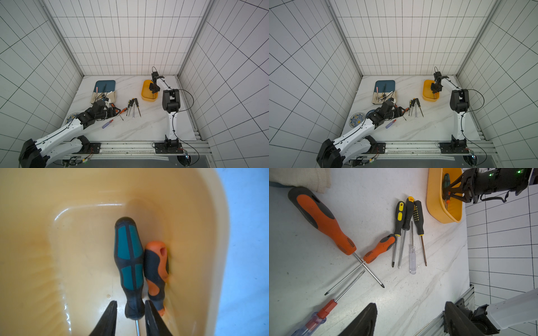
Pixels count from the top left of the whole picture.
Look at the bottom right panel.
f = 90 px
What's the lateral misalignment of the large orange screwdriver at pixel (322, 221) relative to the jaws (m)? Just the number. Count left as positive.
0.118

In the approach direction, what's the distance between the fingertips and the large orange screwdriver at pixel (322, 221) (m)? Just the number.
0.072

